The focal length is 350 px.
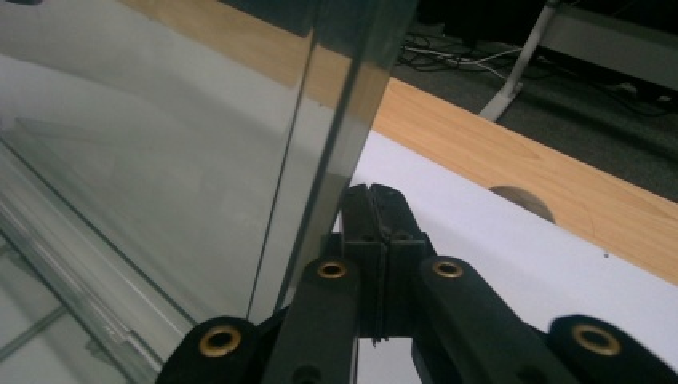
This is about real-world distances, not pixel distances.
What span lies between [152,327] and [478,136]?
9.91 inches

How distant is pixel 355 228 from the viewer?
0.273ft

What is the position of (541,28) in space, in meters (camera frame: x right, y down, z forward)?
(0.703, -0.568, 1.196)

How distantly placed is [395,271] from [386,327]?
13mm

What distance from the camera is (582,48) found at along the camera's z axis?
1213 mm

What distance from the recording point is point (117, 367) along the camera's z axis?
0.14m

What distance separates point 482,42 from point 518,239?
1.81m

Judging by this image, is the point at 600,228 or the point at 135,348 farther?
the point at 600,228

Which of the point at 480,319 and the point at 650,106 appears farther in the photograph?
the point at 650,106

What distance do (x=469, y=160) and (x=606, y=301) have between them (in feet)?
0.40

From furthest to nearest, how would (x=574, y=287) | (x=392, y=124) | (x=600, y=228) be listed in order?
(x=392, y=124) > (x=600, y=228) > (x=574, y=287)

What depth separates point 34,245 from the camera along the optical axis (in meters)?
0.17

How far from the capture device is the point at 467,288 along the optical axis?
64 mm

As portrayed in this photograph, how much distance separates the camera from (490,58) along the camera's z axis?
154.3 centimetres

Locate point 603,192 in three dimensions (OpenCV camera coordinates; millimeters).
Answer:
(189, 1, 246)

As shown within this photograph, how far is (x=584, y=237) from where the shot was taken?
220 mm

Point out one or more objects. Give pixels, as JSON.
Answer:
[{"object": "lid", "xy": [162, 144]}]

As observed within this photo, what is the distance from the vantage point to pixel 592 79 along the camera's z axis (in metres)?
1.54
